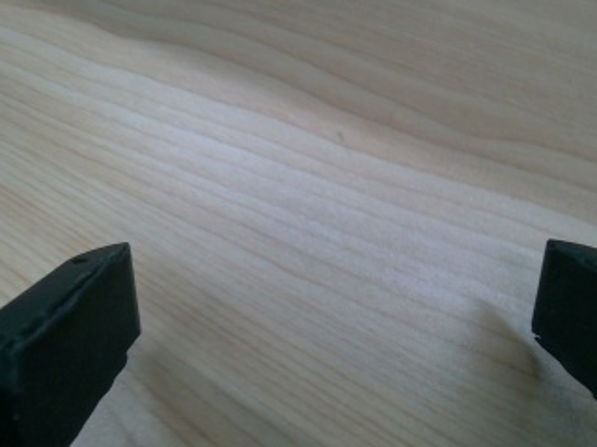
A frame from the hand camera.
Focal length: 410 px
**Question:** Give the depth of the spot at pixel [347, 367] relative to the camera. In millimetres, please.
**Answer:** 97

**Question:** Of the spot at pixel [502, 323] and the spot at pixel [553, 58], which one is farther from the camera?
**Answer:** spot at pixel [553, 58]

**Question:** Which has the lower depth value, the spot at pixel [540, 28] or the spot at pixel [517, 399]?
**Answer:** spot at pixel [517, 399]

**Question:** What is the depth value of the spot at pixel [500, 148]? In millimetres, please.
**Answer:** 128

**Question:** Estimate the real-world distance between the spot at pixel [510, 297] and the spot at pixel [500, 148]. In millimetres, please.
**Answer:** 49

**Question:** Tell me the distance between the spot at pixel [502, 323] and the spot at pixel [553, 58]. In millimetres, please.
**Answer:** 104

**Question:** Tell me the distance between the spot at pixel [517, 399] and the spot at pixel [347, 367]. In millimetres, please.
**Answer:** 40

